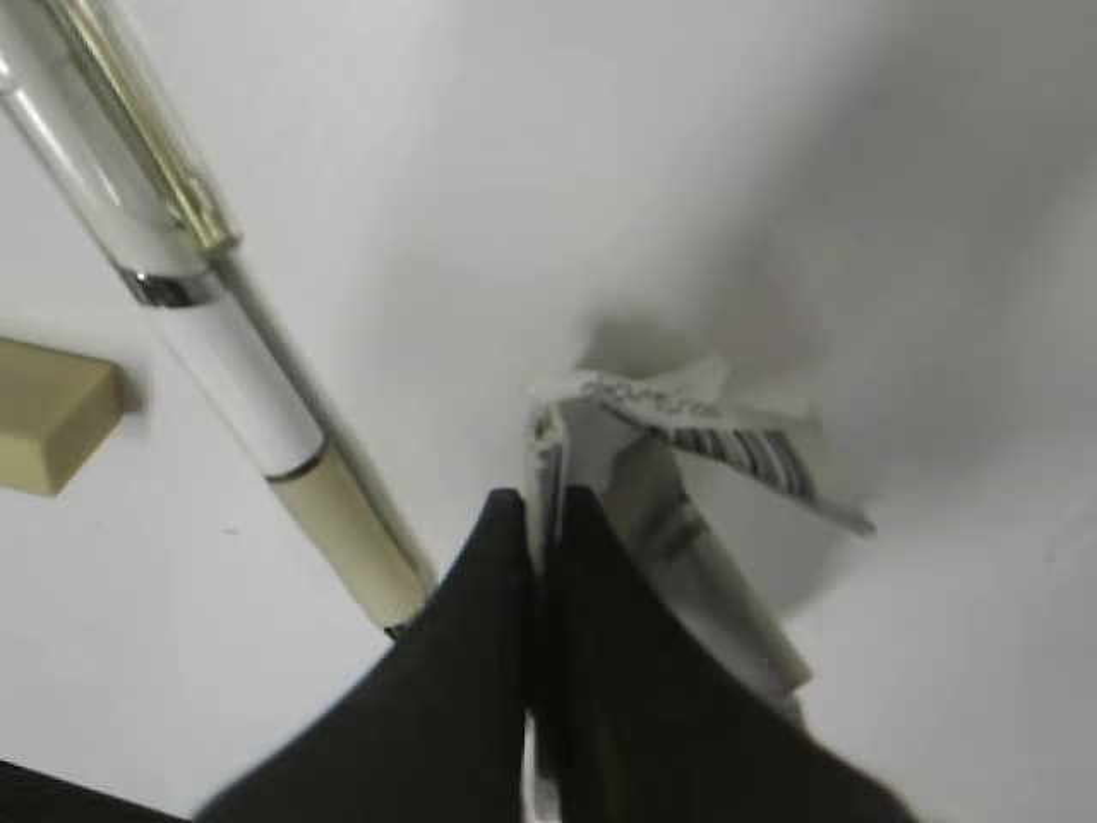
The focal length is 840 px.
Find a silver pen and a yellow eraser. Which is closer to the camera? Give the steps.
Silver pen: at (77, 93), depth ≈ 10.2 cm
Yellow eraser: at (59, 398), depth ≈ 13.0 cm
Comparison: 10.2 < 13.0
Answer: silver pen
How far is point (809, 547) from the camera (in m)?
0.141
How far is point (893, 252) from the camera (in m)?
0.107
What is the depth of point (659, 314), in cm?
11.7
